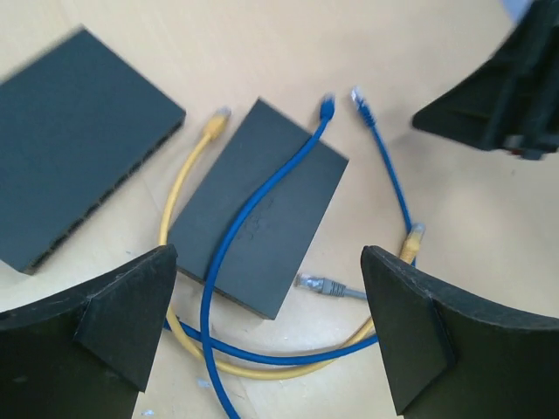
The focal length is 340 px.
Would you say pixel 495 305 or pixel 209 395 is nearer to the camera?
pixel 495 305

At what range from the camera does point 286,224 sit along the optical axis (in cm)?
27.1

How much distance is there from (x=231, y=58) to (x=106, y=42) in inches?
4.21

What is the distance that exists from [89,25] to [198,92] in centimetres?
10.2

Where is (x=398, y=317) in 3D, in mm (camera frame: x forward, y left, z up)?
(107, -37, -32)

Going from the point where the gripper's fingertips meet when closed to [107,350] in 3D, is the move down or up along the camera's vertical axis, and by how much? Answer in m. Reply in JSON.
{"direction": "down", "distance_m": 0.021}

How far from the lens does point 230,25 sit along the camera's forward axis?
1.094 ft

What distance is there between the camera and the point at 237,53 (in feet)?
1.075

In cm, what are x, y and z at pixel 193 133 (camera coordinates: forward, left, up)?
(29.0, 7.5, 6.8)

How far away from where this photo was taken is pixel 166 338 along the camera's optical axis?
24.2 centimetres

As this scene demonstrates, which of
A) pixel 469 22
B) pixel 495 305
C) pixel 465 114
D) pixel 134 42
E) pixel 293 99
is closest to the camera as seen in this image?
pixel 495 305

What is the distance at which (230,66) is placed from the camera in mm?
321

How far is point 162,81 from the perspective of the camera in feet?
0.960

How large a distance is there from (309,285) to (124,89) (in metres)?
0.212

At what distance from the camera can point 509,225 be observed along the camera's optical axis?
0.402 meters

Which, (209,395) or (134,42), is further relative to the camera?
(134,42)

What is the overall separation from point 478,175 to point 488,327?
0.402m

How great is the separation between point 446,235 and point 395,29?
261mm

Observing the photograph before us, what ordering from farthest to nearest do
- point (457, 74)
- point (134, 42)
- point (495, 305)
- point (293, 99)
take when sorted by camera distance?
point (457, 74), point (293, 99), point (134, 42), point (495, 305)

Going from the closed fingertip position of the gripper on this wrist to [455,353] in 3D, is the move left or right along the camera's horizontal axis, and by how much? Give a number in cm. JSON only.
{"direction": "right", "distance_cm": 4.3}

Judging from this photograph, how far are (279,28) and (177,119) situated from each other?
0.170m

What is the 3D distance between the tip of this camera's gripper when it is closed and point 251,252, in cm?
10.8

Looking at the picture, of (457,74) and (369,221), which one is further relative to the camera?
(457,74)

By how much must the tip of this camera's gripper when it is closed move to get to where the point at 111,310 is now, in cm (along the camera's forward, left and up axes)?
(-5.4, 4.2, -1.1)

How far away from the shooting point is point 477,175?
15.92 inches

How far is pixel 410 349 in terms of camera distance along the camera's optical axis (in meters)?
0.097

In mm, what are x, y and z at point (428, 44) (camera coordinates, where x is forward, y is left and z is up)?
(436, -189, 219)
